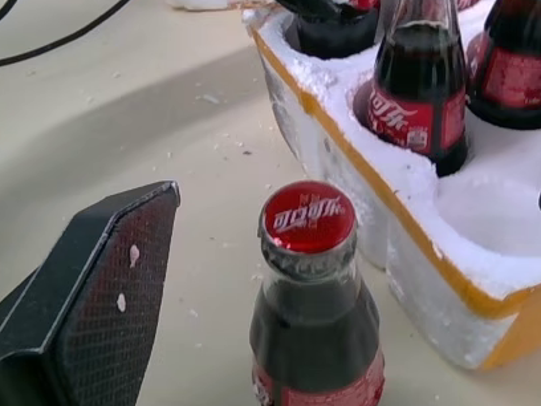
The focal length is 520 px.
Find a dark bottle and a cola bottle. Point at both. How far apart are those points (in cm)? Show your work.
Dark bottle: pixel (415, 113), depth ~ 26.7 cm
Cola bottle: pixel (318, 369), depth ~ 18.6 cm
Difference in the image plane ~ 11.5 cm
Depth difference = 26.7 - 18.6 = 8.1 cm
Total distance = sqrt(difference in the image plane**2 + depth difference**2) = sqrt(11.5**2 + 8.1**2) = 14.1 cm
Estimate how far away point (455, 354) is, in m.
0.27
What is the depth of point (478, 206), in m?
0.27
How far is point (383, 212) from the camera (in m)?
0.26
